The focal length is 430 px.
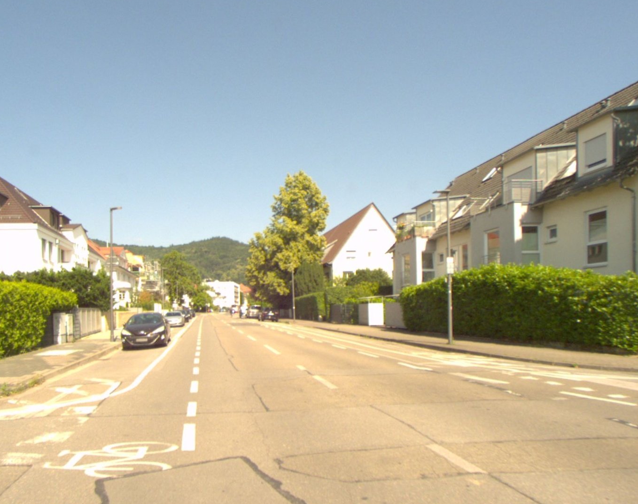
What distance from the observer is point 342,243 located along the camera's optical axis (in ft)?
196

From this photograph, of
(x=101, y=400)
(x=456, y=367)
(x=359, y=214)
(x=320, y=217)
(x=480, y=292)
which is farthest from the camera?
(x=359, y=214)

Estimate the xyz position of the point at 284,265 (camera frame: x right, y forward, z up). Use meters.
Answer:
(-4.70, 52.74, -1.81)

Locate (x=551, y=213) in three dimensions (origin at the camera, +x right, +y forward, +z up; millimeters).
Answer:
(10417, 22932, 1523)

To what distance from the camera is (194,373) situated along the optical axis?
9857 mm

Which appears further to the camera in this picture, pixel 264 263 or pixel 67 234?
pixel 264 263

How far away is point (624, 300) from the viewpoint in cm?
1346

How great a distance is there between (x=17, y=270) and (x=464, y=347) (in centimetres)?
3043

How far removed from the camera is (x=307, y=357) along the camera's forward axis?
13.5 m

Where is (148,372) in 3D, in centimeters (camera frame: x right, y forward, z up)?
(-441, 1009, -306)

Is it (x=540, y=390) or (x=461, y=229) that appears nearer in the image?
(x=540, y=390)

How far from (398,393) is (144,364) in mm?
7446

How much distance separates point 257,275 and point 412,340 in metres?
38.6

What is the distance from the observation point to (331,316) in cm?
3935

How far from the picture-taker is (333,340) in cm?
2103

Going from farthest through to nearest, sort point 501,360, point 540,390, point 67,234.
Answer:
point 67,234 > point 501,360 > point 540,390

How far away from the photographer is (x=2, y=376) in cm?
889

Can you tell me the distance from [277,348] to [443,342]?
7297 mm

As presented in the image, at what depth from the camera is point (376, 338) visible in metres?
22.2

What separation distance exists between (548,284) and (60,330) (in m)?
18.8

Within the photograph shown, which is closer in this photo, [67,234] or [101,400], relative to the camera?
[101,400]

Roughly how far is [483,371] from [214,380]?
22.6 feet

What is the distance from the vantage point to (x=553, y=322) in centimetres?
1517
